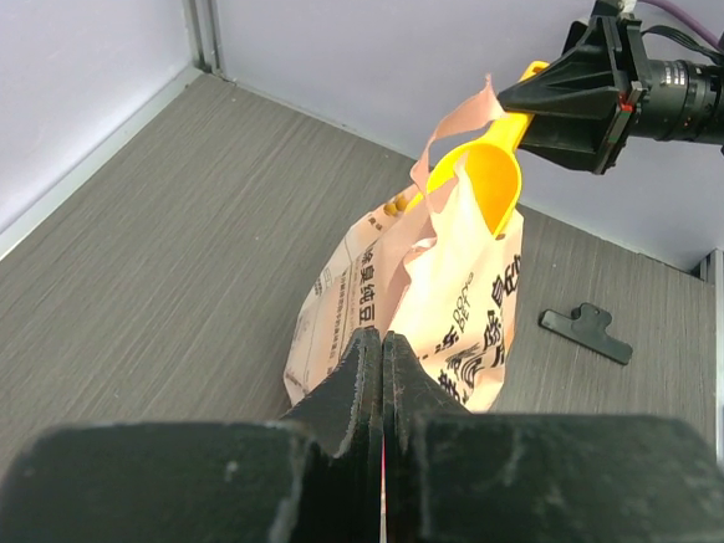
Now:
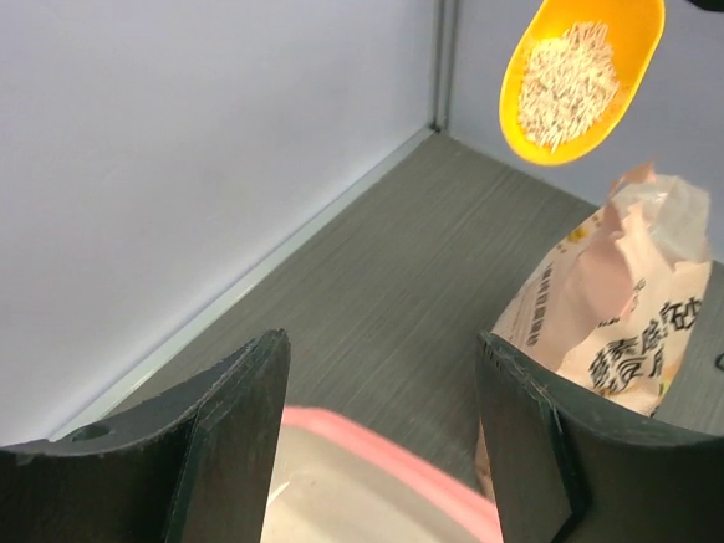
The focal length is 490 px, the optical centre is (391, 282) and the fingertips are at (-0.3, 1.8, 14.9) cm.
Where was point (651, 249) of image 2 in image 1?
[478, 222]
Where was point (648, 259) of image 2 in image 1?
[477, 240]
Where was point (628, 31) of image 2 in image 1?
out of view
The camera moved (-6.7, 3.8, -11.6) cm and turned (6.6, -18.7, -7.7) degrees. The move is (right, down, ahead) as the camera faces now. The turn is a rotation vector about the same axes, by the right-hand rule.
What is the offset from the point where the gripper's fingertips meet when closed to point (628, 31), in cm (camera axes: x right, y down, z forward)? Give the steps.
Match in image 1: out of view, so can't triangulate
Depth ≈ 24.4 cm
Right of the camera ≈ 12.0 cm
Down from the camera ≈ -12.7 cm
Offset = (right, down, depth) - fingertips = (12.0, -12.7, 24.4) - (-0.3, 1.8, 14.9) = (12.3, -14.5, 9.5) cm
Between the fingers? no
